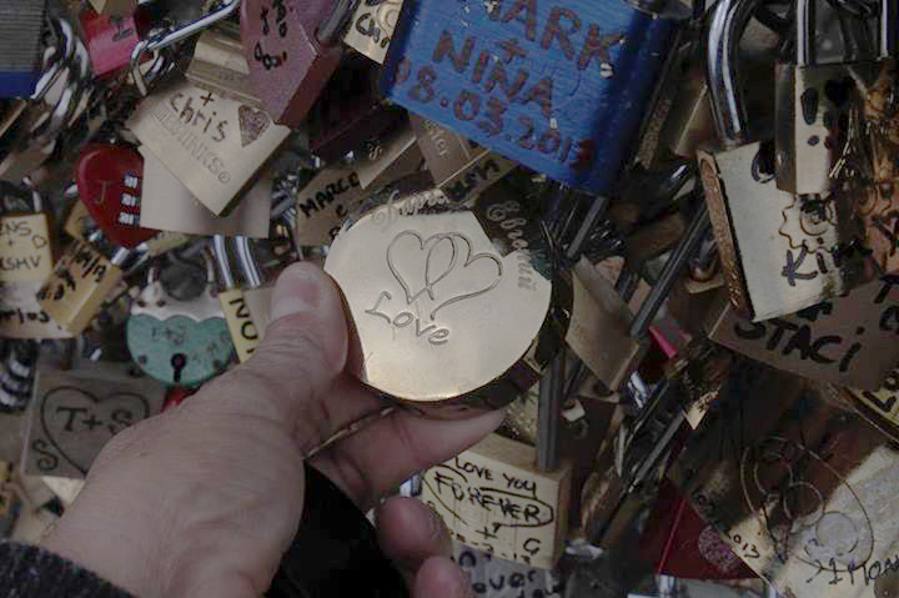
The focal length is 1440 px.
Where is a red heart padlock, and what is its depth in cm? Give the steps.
Pixel: (112, 191)
Edge pixels: (98, 144), (131, 247)
Apparent size = √((131 - 98)² + (247 - 144)²) = 108 px
Real size ≈ 4.3 cm
Distance from the camera = focal length × real size / apparent size = 1440 × 4.3 / 108 = 57.3 cm
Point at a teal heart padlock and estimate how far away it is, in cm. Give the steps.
Pixel: (179, 333)
Edge pixels: (140, 294), (217, 372)
Apparent size = √((217 - 140)² + (372 - 294)²) = 110 px
Real size ≈ 4.6 cm
Distance from the camera = focal length × real size / apparent size = 1440 × 4.6 / 110 = 60.2 cm
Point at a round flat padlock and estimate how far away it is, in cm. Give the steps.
Pixel: (450, 299)
Edge pixels: (350, 221), (542, 368)
Apparent size = √((542 - 350)² + (368 - 221)²) = 242 px
Real size ≈ 6.9 cm
Distance from the camera = focal length × real size / apparent size = 1440 × 6.9 / 242 = 41.1 cm
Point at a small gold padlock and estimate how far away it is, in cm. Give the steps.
Pixel: (206, 140)
Edge pixels: (137, 109), (261, 165)
Apparent size = √((261 - 137)² + (165 - 109)²) = 136 px
Real size ≈ 4.8 cm
Distance from the camera = focal length × real size / apparent size = 1440 × 4.8 / 136 = 50.8 cm
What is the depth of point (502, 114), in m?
0.402
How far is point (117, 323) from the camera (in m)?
0.662
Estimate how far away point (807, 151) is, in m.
0.381
